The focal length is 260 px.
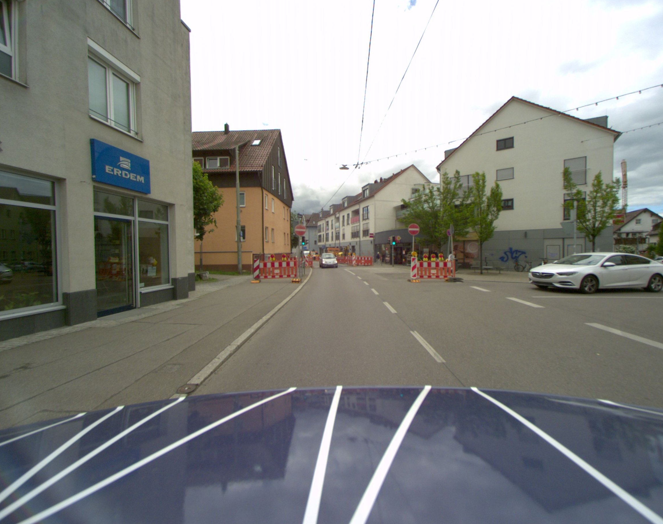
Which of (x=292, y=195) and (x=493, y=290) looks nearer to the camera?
(x=493, y=290)

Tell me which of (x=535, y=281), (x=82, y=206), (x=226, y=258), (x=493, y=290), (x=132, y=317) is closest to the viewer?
(x=82, y=206)

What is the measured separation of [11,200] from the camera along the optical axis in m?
6.86

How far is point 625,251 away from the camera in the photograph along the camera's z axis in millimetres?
47346

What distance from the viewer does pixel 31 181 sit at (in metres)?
4.93

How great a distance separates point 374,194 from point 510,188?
2008 centimetres

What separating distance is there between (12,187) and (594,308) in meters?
14.2

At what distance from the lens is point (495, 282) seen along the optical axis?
13641mm

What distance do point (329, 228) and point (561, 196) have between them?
159 feet

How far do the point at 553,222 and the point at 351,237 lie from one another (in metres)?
32.8

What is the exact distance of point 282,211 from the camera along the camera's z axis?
27.0m

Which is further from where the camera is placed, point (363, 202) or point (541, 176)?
point (363, 202)

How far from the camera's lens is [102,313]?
24.0ft

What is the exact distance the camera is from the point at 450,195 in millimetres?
21913

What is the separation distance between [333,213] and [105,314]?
2163 inches

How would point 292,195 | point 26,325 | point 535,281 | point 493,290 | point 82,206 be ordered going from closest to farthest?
point 26,325, point 82,206, point 535,281, point 493,290, point 292,195

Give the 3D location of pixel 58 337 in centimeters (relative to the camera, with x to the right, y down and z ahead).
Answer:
(-532, 145, 535)

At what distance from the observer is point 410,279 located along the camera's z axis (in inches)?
608

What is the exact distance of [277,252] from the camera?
25.0 metres

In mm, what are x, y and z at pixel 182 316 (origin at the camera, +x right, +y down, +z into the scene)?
(-3785, 1391, 6867)

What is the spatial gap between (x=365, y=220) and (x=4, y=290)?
39.7 meters

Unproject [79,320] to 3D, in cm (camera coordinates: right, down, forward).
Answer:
(-522, 121, 567)

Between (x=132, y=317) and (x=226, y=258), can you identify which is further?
(x=226, y=258)
